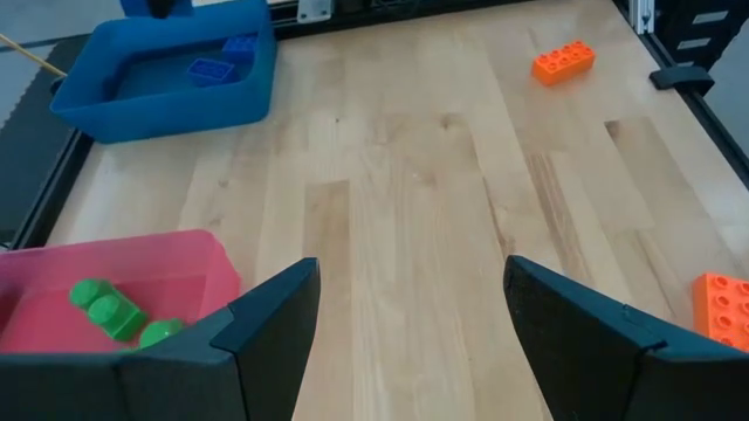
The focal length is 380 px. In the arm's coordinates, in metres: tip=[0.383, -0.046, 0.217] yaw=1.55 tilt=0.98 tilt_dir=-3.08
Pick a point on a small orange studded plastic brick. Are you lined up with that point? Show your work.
Small orange studded plastic brick: at (565, 62)
Spot straight below the gripper: (426, 409)
Error right in the image ≈ 0.189 m
Error up in the image ≈ 0.352 m
Image right, in the arm's axes = (cos(yaw), sin(yaw)) = (cos(1.55), sin(1.55)) = (0.021, 1.000)
Image up, in the arm's axes = (-sin(yaw), cos(yaw)) = (-1.000, 0.021)
Move = error right · image right + error up · image up = 0.189 · (0.021, 1.000) + 0.352 · (-1.000, 0.021) = (-0.348, 0.196) m
Goal = tip + move = (0.383, -0.046) + (-0.348, 0.196) = (0.035, 0.150) m
Distance to move = √((-0.348)² + 0.196²) = 0.399 m
Lined up (within 0.02 m)? 0.399 ≥ 0.02, so no
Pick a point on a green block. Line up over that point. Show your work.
Green block: at (115, 315)
Spot straight below the gripper: (426, 409)
Error right in the image ≈ -0.264 m
Error up in the image ≈ 0.072 m
Image right, in the arm's axes = (cos(yaw), sin(yaw)) = (cos(1.55), sin(1.55)) = (0.021, 1.000)
Image up, in the arm's axes = (-sin(yaw), cos(yaw)) = (-1.000, 0.021)
Move = error right · image right + error up · image up = -0.264 · (0.021, 1.000) + 0.072 · (-1.000, 0.021) = (-0.078, -0.262) m
Goal = tip + move = (0.383, -0.046) + (-0.078, -0.262) = (0.305, -0.308) m
Distance to move = √((-0.078)² + (-0.262)²) = 0.273 m
Already lined up (within 0.02 m)? 0.273 ≥ 0.02, so no
